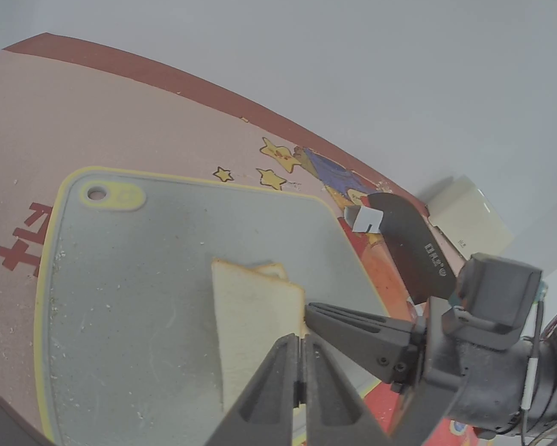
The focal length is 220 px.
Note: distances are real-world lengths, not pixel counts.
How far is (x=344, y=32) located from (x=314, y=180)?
0.927ft

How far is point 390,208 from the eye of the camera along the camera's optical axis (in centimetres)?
27.6

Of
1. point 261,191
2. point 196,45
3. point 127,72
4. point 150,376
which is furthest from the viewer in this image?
point 196,45

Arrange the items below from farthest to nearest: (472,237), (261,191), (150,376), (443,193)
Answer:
(443,193) > (472,237) > (261,191) > (150,376)

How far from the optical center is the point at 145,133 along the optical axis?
0.19 metres

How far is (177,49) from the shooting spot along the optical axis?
308 mm

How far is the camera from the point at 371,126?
0.45 m

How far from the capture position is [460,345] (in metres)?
0.07

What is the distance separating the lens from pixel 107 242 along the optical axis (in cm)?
11.4

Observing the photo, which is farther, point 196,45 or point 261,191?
point 196,45

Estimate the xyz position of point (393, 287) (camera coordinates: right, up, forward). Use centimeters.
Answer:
(13.5, -7.6, 23.6)

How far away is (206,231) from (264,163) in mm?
139

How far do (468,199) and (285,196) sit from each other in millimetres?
524

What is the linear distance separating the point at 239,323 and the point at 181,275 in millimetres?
47

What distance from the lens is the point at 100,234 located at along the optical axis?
11.3 cm

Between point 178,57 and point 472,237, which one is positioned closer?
point 178,57

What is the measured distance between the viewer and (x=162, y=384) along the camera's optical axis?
0.278ft

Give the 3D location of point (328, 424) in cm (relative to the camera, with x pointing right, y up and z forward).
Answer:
(1.2, -5.2, 4.3)

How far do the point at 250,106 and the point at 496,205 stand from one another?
100.4 cm

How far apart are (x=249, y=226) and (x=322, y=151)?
280 millimetres

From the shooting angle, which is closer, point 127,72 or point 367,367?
point 367,367

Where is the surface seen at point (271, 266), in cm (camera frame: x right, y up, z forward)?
(-0.5, -3.1, 16.1)

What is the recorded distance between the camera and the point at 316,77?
36.9 centimetres
